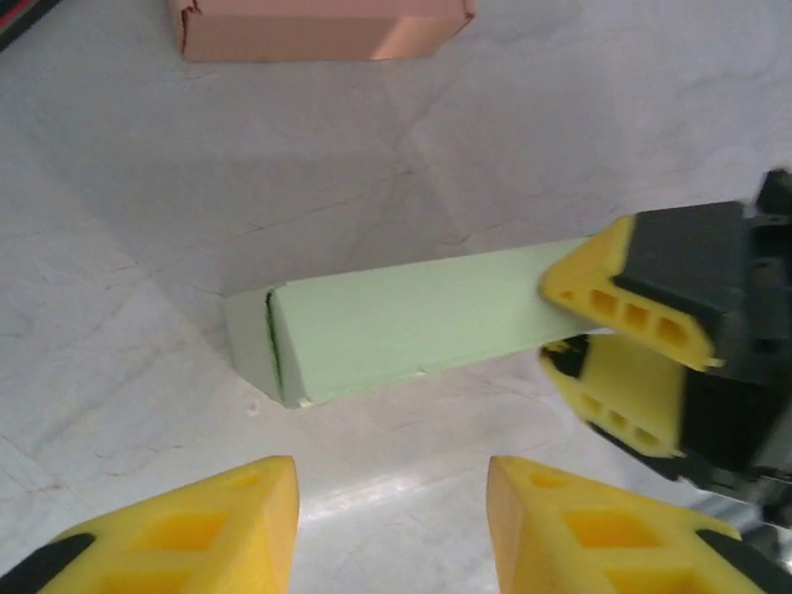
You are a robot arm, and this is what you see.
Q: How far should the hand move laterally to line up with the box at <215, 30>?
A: 78 mm left or so.
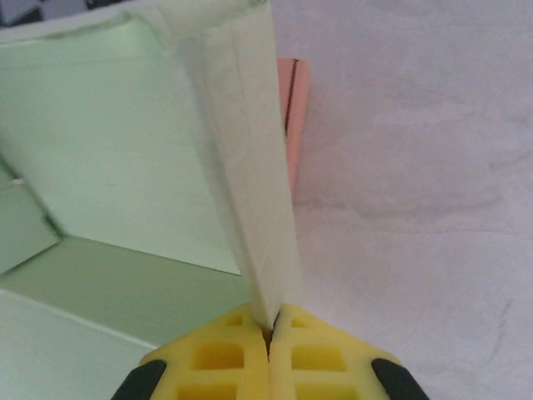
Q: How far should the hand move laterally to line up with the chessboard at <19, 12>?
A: 208 mm left or so.
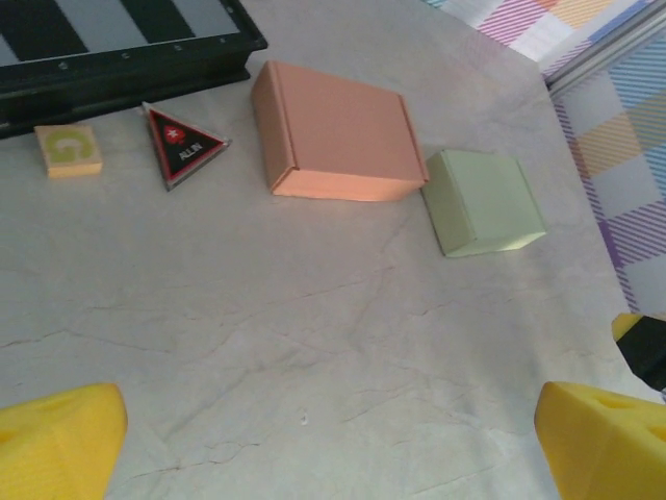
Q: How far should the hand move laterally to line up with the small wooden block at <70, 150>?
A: 160 mm left or so.
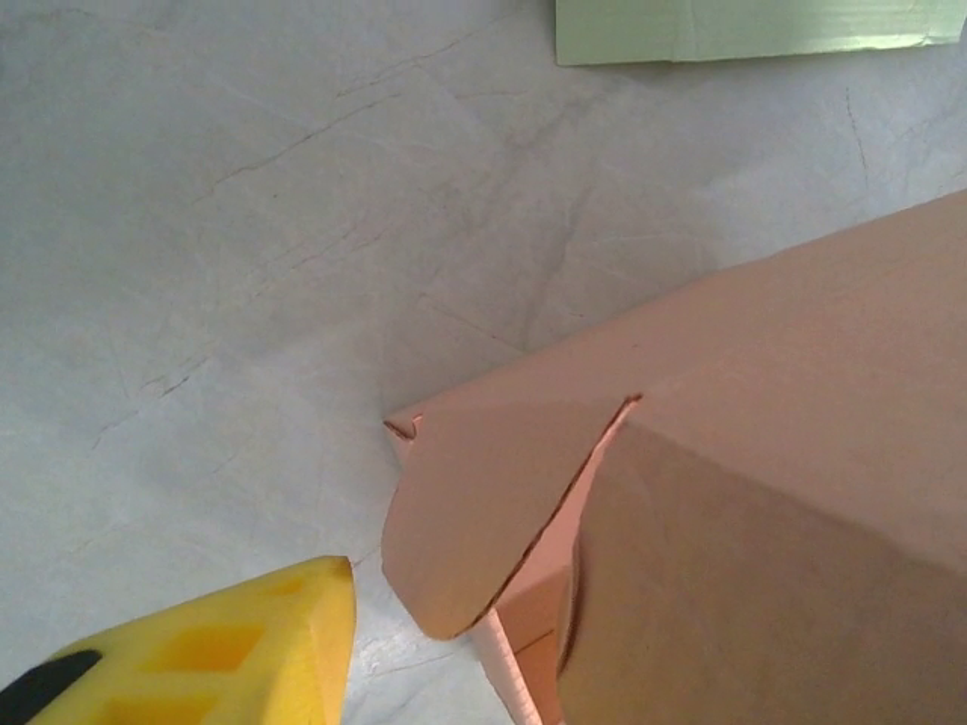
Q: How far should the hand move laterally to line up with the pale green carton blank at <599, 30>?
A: 44 mm right or so.
